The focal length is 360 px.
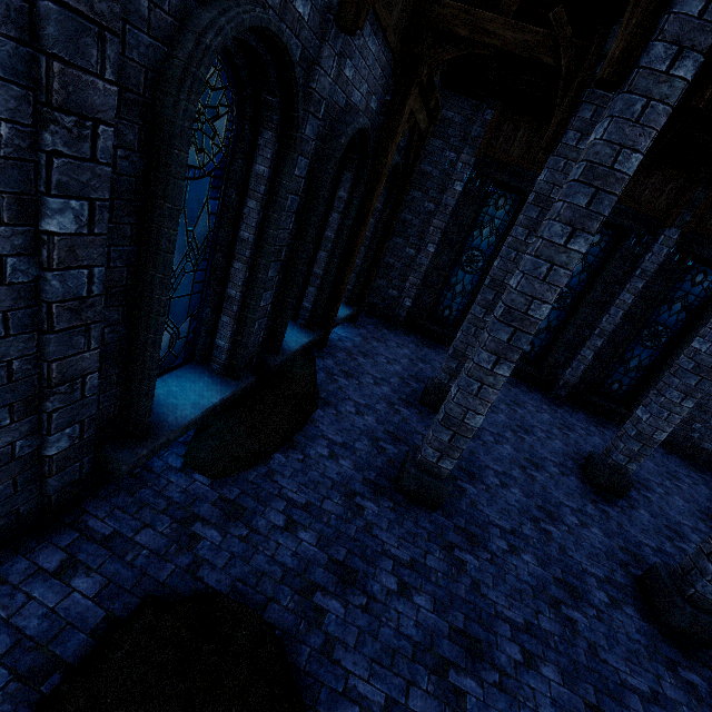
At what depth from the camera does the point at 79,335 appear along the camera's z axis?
2809 mm

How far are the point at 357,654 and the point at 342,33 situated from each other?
22.4 ft

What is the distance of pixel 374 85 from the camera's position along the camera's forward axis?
6.00m

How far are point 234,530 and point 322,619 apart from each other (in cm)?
131

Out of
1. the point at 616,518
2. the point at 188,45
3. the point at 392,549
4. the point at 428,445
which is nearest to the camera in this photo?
the point at 188,45

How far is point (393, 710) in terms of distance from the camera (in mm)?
3092

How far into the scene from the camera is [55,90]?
1989 mm

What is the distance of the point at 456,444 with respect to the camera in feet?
16.4

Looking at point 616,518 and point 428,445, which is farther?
point 616,518

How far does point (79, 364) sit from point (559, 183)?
24.3 feet

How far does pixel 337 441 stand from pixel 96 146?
4.86 m

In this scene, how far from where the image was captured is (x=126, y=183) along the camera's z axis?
269 cm

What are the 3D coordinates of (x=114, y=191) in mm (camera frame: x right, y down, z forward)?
(-1788, -1213, 2631)

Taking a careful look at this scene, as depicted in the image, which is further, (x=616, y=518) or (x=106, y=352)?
(x=616, y=518)

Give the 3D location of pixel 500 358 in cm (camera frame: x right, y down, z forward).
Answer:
(181, 3, 448)

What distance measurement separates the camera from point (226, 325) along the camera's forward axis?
197 inches

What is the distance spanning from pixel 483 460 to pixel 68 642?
6.47m

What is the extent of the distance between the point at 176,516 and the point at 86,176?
132 inches

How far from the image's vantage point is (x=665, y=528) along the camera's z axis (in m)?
7.26

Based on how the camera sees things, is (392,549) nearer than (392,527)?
Yes

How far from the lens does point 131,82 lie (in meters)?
2.41

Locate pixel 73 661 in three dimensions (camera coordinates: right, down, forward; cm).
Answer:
(-212, 229, 267)

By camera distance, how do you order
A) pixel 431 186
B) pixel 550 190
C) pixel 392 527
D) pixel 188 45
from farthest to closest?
pixel 431 186 → pixel 550 190 → pixel 392 527 → pixel 188 45
